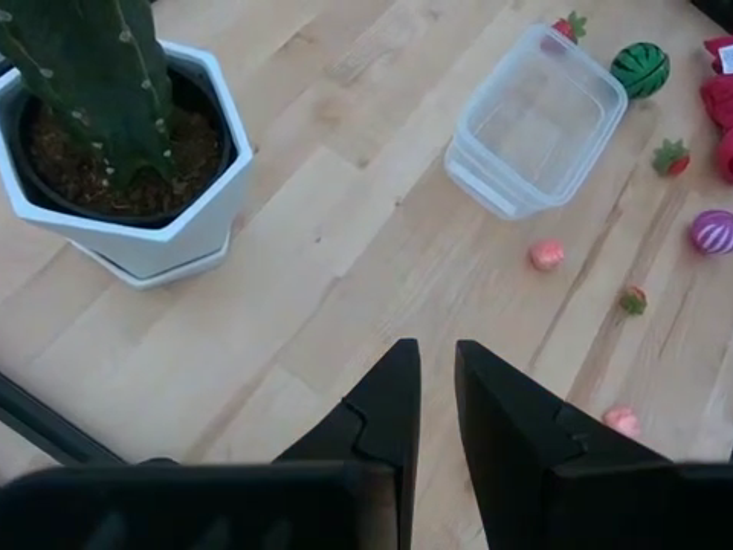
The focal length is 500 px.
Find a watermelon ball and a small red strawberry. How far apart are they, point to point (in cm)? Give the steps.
Watermelon ball: pixel (642, 63), depth: about 54.9 cm
Small red strawberry: pixel (672, 158), depth: about 56.1 cm
Gap across the image: about 11.1 cm
Depth gap = 56.1 - 54.9 = 1.2 cm
Total distance = sqrt(gap across the image^2 + depth gap^2) = sqrt(11.1^2 + 1.2^2) = 11.2 cm
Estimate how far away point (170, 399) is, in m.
0.375
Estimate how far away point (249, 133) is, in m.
0.448
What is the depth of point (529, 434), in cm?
6.5
